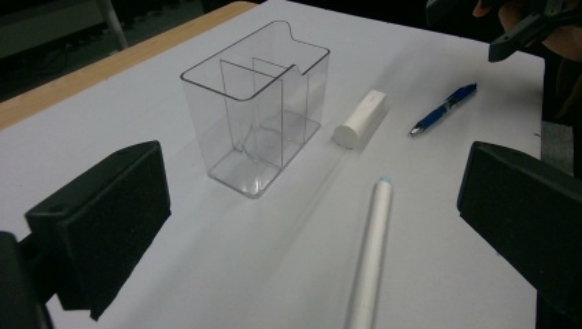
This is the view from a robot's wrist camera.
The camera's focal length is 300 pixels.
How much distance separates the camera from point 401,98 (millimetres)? 374mm.
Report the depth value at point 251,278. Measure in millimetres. 212mm.
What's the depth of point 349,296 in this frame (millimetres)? 204mm.
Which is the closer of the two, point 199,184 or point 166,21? Point 199,184.
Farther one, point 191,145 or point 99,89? Point 99,89.
